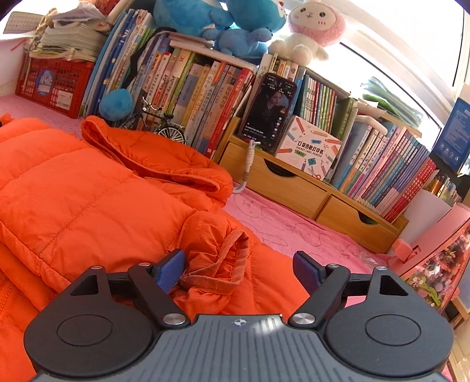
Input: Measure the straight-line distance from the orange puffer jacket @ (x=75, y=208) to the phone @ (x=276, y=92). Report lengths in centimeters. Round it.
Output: 43
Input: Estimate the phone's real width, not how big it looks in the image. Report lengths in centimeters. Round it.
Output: 8
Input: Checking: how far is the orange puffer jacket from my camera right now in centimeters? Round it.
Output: 11
